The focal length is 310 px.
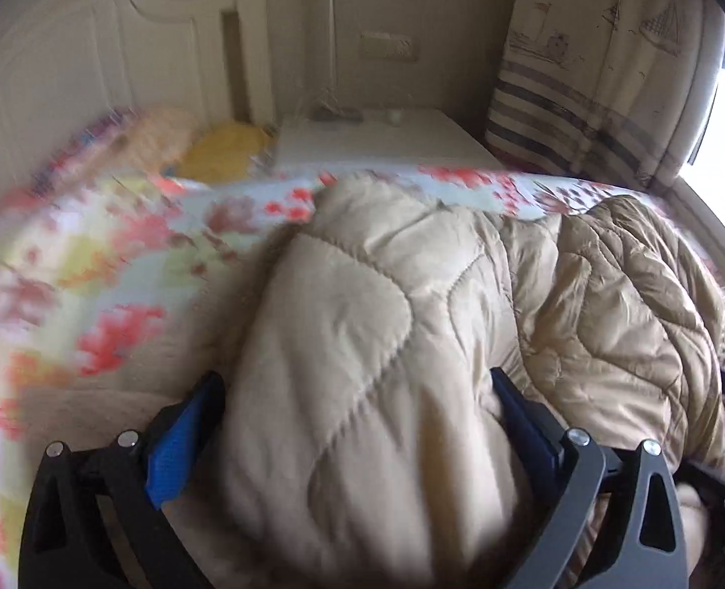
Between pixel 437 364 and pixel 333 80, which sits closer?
pixel 437 364

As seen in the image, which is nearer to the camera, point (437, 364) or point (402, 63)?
point (437, 364)

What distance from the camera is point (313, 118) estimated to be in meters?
0.737

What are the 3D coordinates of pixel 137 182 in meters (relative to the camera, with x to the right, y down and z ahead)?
(-0.215, -0.107, 0.225)

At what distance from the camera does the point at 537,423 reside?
0.073 meters

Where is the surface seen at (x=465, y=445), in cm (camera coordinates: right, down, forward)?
(2.5, 3.6, 6.5)

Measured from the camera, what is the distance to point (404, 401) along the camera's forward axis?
7.1 centimetres

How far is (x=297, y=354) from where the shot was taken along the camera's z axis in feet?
0.256

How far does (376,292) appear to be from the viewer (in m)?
0.084

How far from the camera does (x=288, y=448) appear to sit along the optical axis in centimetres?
6.8

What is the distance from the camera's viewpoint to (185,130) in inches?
24.36

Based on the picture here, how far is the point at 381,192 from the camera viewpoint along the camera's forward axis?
0.344 ft

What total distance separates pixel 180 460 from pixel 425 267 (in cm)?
9.3

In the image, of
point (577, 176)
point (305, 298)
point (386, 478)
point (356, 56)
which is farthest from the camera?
point (356, 56)

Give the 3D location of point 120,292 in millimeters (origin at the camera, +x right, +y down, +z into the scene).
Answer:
(-165, 0, 165)

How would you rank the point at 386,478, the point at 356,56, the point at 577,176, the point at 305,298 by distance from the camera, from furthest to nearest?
the point at 356,56 > the point at 577,176 > the point at 305,298 > the point at 386,478

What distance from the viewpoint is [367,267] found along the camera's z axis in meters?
0.088

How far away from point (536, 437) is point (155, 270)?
0.226 metres

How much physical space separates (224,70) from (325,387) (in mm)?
910

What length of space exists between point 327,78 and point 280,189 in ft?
2.336

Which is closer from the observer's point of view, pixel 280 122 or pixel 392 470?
pixel 392 470

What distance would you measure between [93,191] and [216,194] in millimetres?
129

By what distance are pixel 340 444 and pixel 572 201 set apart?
324 mm
